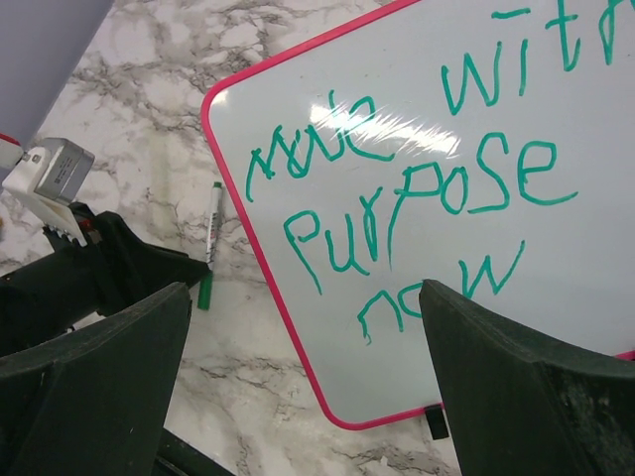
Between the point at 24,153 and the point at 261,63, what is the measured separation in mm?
174

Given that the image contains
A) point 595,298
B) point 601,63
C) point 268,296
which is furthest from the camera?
point 268,296

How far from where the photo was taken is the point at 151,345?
0.12 m

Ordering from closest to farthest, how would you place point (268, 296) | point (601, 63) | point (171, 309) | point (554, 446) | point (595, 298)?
point (554, 446)
point (171, 309)
point (601, 63)
point (595, 298)
point (268, 296)

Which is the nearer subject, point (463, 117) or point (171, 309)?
point (171, 309)

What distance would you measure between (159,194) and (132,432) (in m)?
0.41

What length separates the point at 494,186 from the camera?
25.6cm

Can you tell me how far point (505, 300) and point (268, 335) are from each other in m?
0.22

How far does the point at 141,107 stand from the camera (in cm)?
52.4

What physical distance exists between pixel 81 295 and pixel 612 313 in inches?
15.04

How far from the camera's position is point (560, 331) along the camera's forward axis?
0.892 feet

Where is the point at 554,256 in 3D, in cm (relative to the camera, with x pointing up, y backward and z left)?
(-1.1, -26.1, -15.8)

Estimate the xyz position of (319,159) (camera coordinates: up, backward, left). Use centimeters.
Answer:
(5.5, -26.5, 0.0)

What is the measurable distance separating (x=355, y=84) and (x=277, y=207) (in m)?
0.10

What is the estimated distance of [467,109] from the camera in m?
0.25

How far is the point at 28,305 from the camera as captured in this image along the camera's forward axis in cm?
26.5

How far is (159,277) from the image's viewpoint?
339 mm

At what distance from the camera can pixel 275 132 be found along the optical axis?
0.866ft

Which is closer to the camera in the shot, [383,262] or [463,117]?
[463,117]

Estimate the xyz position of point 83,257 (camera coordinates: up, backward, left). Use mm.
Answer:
(-13, -289, 177)

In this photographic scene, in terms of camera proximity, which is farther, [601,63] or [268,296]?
[268,296]

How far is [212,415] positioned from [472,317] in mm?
337

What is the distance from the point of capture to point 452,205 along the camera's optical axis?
0.26 metres
